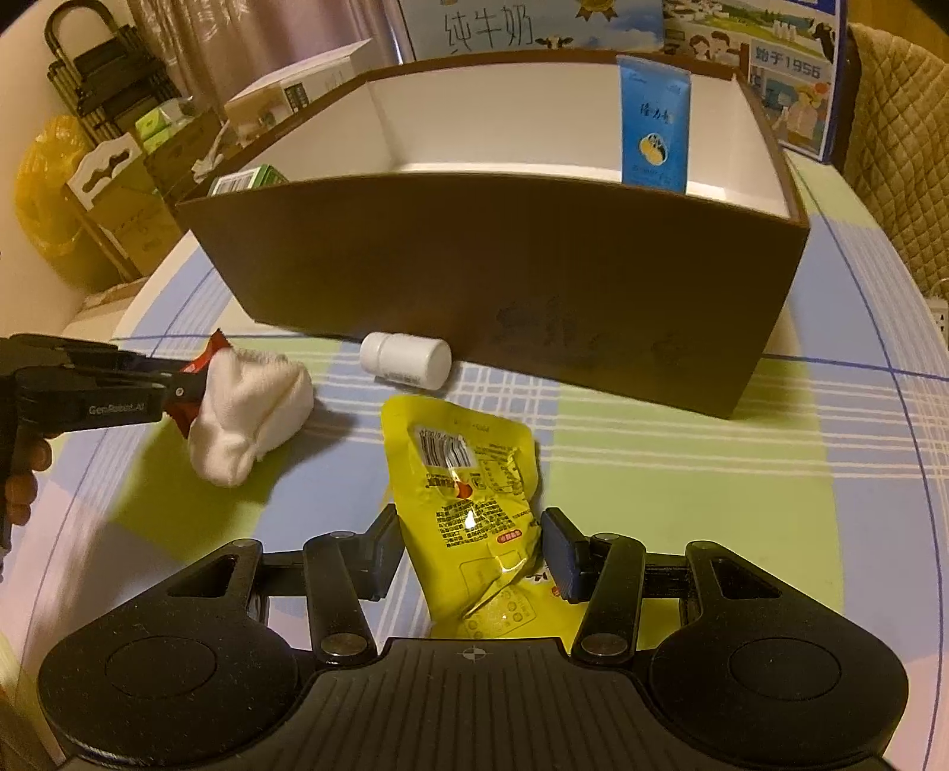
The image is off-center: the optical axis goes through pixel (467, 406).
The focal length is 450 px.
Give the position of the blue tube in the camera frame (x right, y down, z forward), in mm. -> (88, -156, 162)
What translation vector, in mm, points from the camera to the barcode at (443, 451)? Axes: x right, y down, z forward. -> (-9, 12, 136)
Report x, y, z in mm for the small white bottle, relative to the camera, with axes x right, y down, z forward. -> (-33, -26, 228)
